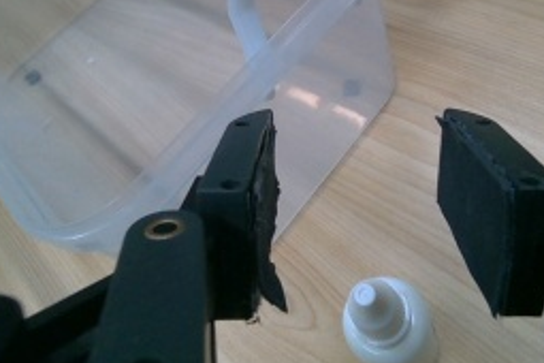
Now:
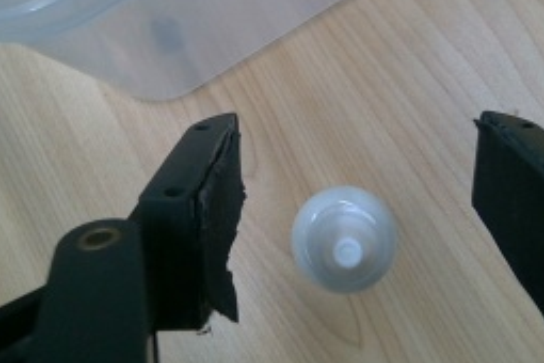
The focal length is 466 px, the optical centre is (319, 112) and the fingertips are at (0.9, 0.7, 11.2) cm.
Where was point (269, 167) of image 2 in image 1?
[315, 301]
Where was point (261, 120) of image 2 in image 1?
[306, 277]
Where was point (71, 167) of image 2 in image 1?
out of view
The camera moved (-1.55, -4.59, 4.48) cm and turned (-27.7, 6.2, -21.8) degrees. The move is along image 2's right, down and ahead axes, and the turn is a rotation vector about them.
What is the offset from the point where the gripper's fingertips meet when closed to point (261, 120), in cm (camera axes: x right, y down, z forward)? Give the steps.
Match in image 1: (306, 277)
Lens distortion: small
Without the rotation = (306, 277) rotated by (27.7, -6.2, 21.8) degrees = (241, 25)
Disparity in y = 25 - 120 = -95 px
Pixels from centre = 25 - 112 = -87 px
Depth = (focal length · move down - pixels from centre · move ahead) / disparity = (466 · (-4.59) - (-87) · 4.48) / (-95) = (-2138.94 - (-389.76)) / (-95) = -1749.18 / (-95) = 18.4 cm
Right of the camera = (x - centre x) · depth / focal length = (261 - 319) · 18.4 / 466 = -2.3 cm
Down from the camera = (y - centre y) · depth / focal length = (120 - 112) · 18.4 / 466 = 0.3 cm
Offset = (right, down, depth) - fingertips = (-2.3, 0.3, 18.4) - (0.9, 0.7, 11.2) = (-3.2, -0.4, 7.2) cm
Between the fingers? no
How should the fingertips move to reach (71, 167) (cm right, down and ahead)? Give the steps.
Match in image 1: out of view, so can't triangulate
Estimated depth ≈ 18.7 cm
Right of the camera = (x - centre x) · depth / focal length = (71 - 319) · 18.7 / 466 = -10.0 cm
Down from the camera = (y - centre y) · depth / focal length = (167 - 112) · 18.7 / 466 = 2.2 cm
Offset = (right, down, depth) - fingertips = (-10.0, 2.2, 18.7) - (0.9, 0.7, 11.2) = (-10.9, 1.5, 7.5) cm
Between the fingers? no
